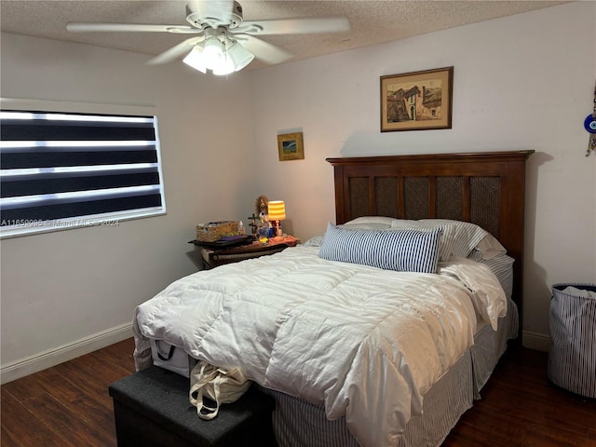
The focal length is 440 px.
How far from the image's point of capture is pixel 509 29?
9.91 ft

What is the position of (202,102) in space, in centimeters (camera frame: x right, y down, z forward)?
(-90, -114, 419)

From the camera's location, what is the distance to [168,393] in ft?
6.91

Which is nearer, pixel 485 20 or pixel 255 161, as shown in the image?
pixel 485 20

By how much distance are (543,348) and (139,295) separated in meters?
3.22

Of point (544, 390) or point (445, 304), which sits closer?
point (445, 304)

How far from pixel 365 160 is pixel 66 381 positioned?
2790 mm

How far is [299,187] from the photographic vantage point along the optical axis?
4387mm

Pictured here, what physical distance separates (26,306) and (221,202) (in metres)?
1.89

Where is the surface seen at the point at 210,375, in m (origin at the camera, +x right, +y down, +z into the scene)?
(-0.40, 0.70, 2.02)

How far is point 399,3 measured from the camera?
105 inches

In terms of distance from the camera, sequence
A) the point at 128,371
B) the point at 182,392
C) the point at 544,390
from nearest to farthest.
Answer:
1. the point at 182,392
2. the point at 544,390
3. the point at 128,371

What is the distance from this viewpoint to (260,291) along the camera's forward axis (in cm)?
231

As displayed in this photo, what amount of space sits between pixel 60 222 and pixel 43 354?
981 mm

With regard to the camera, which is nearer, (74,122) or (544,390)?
(544,390)

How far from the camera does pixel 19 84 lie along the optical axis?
305 centimetres

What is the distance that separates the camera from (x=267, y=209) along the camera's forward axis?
4301 mm

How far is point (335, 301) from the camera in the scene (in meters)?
2.16

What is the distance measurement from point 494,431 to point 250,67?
370 centimetres

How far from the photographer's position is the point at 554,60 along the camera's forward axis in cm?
288

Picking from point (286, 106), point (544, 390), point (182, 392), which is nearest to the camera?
point (182, 392)

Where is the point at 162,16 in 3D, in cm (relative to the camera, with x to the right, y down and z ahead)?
(-84, -129, 274)

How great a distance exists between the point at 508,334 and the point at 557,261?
23.8 inches
